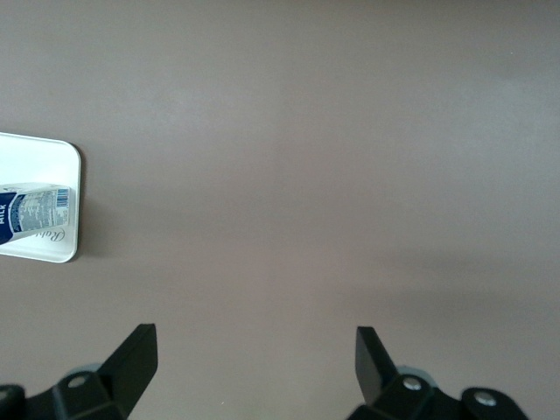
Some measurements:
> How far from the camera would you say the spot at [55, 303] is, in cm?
About 63.4 centimeters from the camera.
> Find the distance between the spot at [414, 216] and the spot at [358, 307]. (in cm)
Around 18.5 centimeters.
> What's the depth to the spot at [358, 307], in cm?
Around 59.4 centimeters.
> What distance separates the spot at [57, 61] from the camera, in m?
I'd estimate 0.570 meters.
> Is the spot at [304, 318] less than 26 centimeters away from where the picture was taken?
nope
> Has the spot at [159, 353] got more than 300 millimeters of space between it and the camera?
yep
